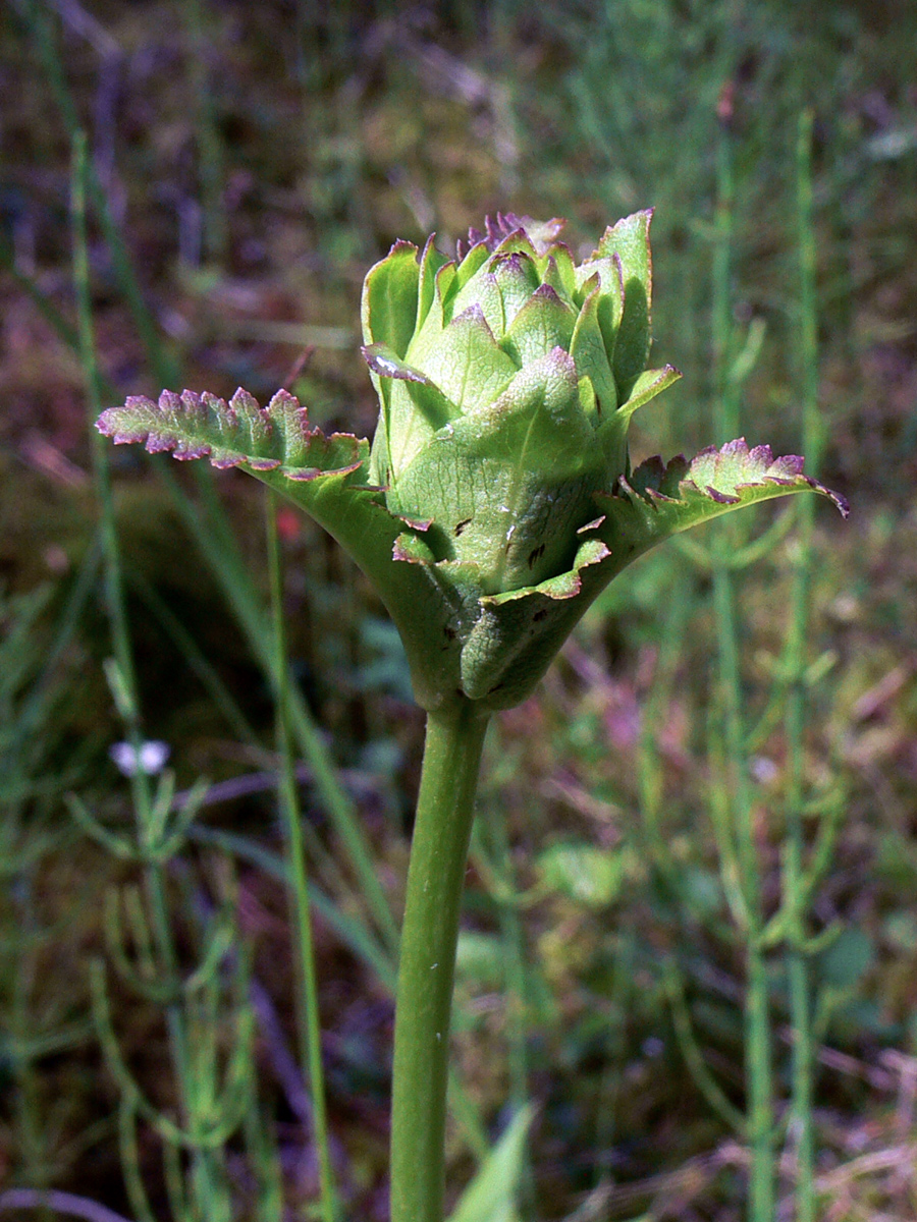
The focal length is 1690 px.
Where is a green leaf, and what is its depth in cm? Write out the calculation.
Pixel: (314, 494)
Opposite edges: (165, 391), (459, 643)
Size in the image = √((459 - 165)² + (643 - 391)²) = 387 px
Actual size ≈ 3.6 cm
Distance from the camera = focal length × actual size / size in the image = 1690 × 3.6 / 387 = 15.7 cm
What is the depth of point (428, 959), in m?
0.174
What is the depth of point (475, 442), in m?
0.157
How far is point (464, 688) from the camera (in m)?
0.169
